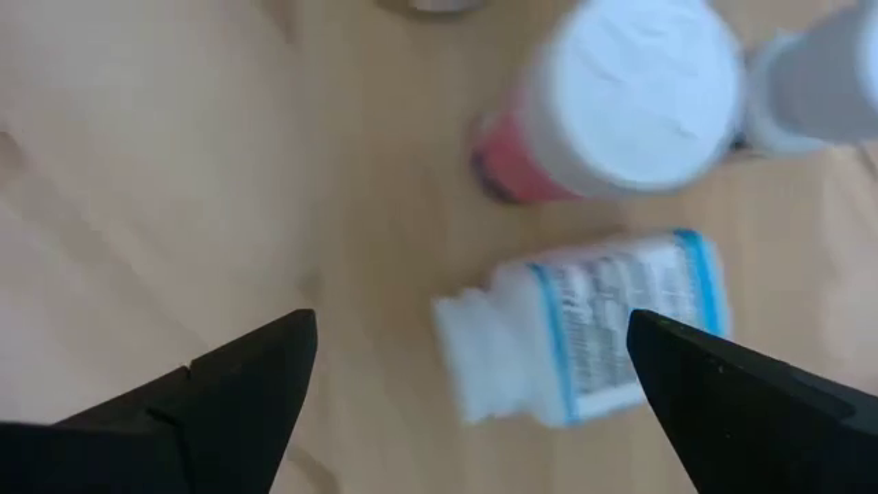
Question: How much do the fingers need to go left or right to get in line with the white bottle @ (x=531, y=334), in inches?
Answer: 0.6 to the right

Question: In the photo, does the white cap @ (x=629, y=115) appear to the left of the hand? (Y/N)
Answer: N

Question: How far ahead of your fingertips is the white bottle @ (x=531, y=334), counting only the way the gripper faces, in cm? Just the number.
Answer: 1.1

